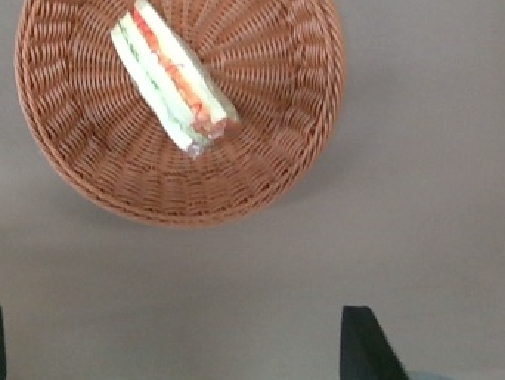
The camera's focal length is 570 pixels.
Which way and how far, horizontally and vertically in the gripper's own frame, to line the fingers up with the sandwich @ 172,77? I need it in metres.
0.025 metres to the left / 0.043 metres up

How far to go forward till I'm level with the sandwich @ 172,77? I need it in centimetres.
approximately 32.1 centimetres

